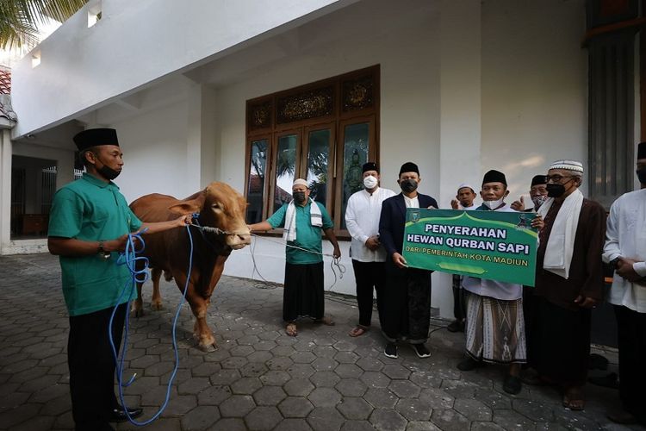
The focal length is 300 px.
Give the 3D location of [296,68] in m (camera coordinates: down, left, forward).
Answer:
(-2.99, 0.53, 6.04)

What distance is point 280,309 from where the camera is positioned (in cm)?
458

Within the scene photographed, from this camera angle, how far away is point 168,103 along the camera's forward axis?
26.9 ft

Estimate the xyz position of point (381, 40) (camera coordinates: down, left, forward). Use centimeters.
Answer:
(-299, -99, 507)

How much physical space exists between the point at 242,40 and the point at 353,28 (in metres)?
1.97

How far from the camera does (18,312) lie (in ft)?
14.4

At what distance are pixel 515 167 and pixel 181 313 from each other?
17.0 feet

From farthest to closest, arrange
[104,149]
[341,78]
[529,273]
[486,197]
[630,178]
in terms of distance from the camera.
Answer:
[341,78]
[630,178]
[486,197]
[529,273]
[104,149]

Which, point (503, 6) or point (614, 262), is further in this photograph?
point (503, 6)

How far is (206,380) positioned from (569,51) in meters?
5.65

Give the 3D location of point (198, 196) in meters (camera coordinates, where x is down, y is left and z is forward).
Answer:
(-0.17, 1.17, 2.79)

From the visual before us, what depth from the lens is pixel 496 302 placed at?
8.61ft

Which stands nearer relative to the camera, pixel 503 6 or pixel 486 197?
pixel 486 197

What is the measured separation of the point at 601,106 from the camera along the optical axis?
353 cm

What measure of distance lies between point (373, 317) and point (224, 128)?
5637 mm

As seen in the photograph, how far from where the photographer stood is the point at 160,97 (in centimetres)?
814

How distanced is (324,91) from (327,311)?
4030mm

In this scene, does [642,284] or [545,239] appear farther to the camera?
[545,239]

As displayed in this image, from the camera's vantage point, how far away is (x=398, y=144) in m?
4.91

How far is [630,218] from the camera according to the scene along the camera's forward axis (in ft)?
7.14

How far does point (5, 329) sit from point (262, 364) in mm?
3543

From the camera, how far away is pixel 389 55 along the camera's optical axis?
16.4 feet

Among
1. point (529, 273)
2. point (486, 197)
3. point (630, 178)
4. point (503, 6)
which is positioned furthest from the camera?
point (503, 6)
